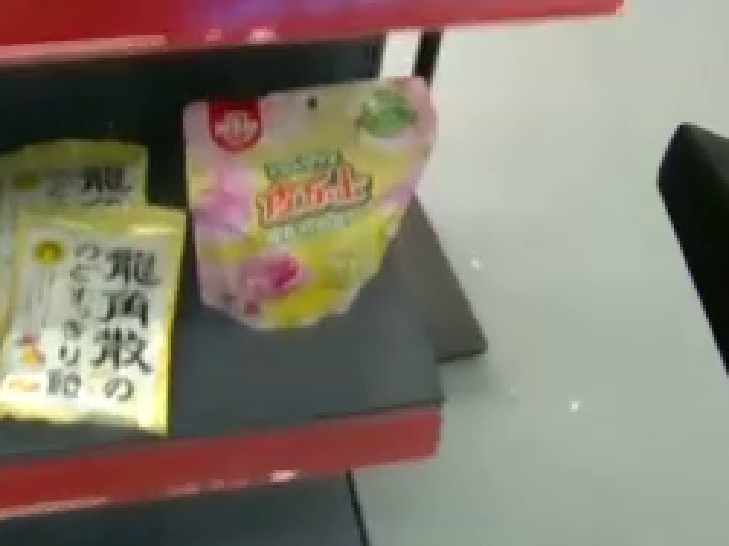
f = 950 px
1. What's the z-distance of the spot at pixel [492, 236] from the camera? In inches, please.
64.0 inches, roughly.
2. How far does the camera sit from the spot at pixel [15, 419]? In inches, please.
Depth: 26.8 inches.
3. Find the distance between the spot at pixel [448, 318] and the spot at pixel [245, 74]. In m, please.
It's about 0.688 metres.
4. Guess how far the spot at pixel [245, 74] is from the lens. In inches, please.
About 32.8 inches from the camera.
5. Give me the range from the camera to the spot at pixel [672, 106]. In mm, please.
Around 1870 millimetres.
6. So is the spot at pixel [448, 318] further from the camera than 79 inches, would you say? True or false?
false
